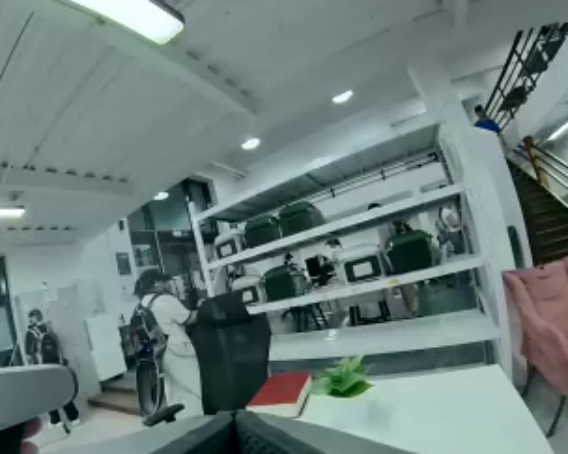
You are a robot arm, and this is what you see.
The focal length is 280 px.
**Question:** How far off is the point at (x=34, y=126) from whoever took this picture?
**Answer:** 1.79 m

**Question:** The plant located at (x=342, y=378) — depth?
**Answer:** 0.66 m

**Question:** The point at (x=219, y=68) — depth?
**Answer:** 2.18 m

